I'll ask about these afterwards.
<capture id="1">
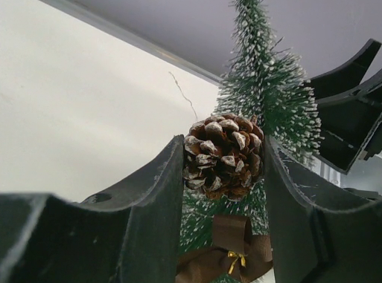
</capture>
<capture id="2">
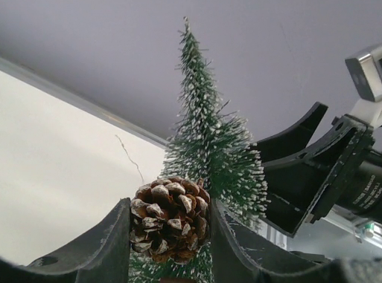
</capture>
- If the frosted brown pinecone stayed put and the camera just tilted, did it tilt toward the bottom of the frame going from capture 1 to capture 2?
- No
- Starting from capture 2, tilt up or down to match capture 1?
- Down
